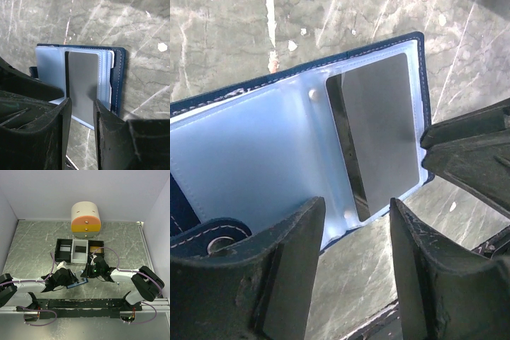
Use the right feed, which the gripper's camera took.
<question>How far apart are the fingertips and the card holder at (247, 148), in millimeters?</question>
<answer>~67 mm.</answer>
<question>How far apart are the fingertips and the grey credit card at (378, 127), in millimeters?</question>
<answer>~44 mm.</answer>
